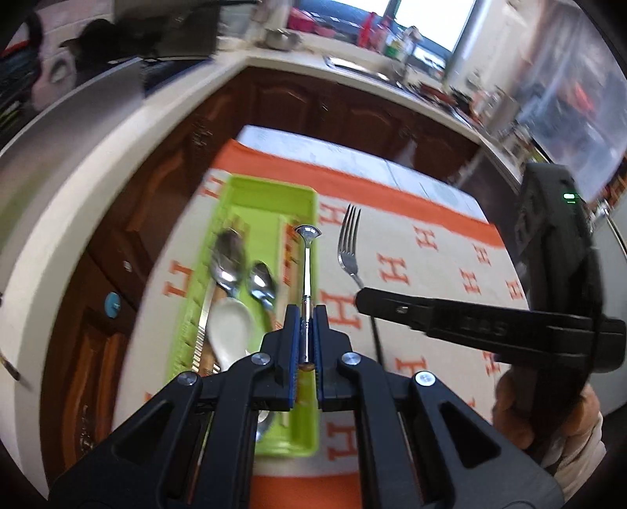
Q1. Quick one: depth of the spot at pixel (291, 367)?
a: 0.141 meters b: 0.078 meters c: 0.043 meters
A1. b: 0.078 meters

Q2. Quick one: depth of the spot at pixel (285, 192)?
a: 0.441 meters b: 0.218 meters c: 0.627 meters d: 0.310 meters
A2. d: 0.310 meters

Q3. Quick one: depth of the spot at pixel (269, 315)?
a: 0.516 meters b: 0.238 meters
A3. b: 0.238 meters

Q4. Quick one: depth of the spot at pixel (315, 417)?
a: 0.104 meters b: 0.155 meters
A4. b: 0.155 meters

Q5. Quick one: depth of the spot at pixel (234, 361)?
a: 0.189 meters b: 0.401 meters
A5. a: 0.189 meters

